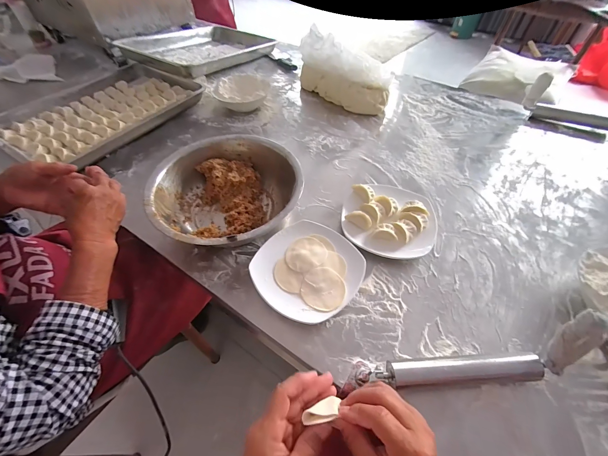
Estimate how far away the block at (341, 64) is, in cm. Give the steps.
Edge pixels: (299, 48), (388, 99)
Physical size ~ 30.1 cm
Apparent size = sqrt((388 - 299)**2 + (99 - 48)**2) = 103 px
Focal length ~ 280 px
Depth = focal length * physical size / apparent size = 280 * 30.1 / 103 = 81.8 cm
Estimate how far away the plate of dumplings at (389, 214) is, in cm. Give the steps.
Edge pixels: (341, 221), (437, 221)
Physical size ~ 19.3 cm
Apparent size = 437 - 341 = 96 px
Depth = focal length * physical size / apparent size = 280 * 19.3 / 96 = 56.3 cm
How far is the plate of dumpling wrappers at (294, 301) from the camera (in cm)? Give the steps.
Edge pixels: (268, 239), (346, 306)
Physical size ~ 18.0 cm
Apparent size = sqrt((346 - 268)**2 + (306 - 239)**2) = 103 px
Depth = focal length * physical size / apparent size = 280 * 18.0 / 103 = 48.9 cm
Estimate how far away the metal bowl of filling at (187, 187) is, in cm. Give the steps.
Edge pixels: (144, 190), (302, 190)
Physical size ~ 31.3 cm
Apparent size = 302 - 144 = 158 px
Depth = focal length * physical size / apparent size = 280 * 31.3 / 158 = 55.5 cm
